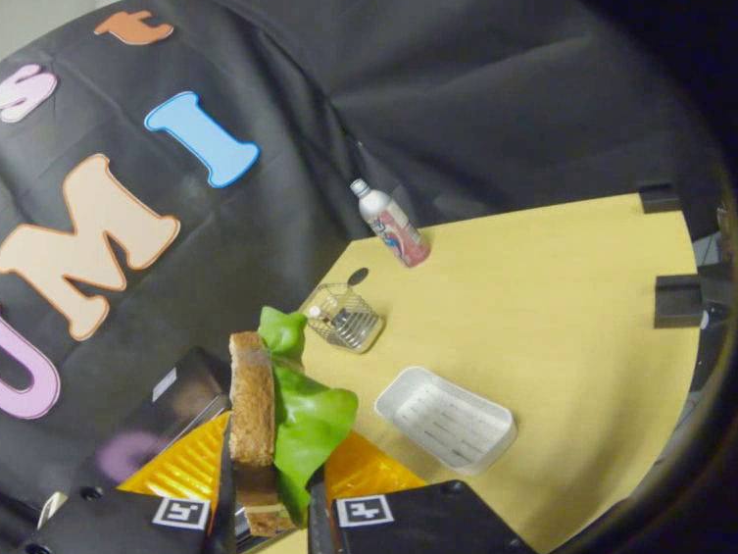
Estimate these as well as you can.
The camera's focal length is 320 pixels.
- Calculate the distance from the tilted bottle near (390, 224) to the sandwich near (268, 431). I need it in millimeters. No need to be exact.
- 473 millimetres
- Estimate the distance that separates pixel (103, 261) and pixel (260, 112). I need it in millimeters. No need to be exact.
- 597 millimetres
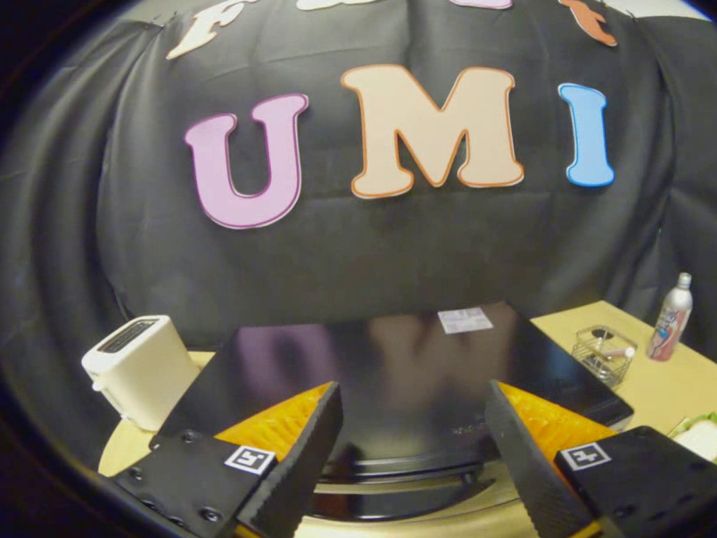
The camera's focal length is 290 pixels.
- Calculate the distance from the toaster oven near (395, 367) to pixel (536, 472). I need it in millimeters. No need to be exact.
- 169 millimetres
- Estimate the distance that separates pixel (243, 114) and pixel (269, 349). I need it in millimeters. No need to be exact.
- 541 millimetres
